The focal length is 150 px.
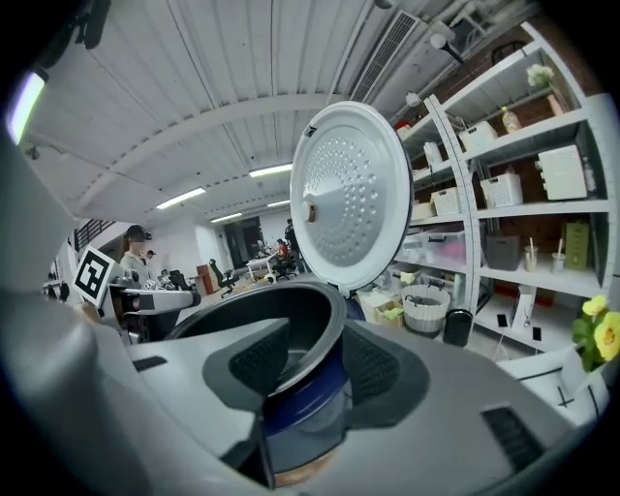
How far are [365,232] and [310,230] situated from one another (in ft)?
0.459

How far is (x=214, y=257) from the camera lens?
4534mm

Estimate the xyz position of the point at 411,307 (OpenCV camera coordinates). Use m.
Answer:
(0.735, 0.453, 0.959)

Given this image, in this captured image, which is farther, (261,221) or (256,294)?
(261,221)

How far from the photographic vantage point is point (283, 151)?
246.6 centimetres

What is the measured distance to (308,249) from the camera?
0.956 ft

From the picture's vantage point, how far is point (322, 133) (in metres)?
0.186

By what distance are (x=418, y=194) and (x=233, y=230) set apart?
5612 mm

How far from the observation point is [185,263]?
11.254 feet

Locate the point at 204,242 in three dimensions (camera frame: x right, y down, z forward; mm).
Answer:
(-3636, -193, 4142)

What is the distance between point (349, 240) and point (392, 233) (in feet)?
0.234

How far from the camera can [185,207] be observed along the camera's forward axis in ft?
10.940

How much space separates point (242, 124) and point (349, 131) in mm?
2318

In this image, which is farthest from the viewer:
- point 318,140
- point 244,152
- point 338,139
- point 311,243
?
point 244,152

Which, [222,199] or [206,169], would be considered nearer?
[206,169]

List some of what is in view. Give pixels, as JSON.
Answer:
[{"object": "pot", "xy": [282, 315]}]

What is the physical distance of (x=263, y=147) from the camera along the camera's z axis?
2190 mm

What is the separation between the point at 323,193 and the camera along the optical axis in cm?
22.5
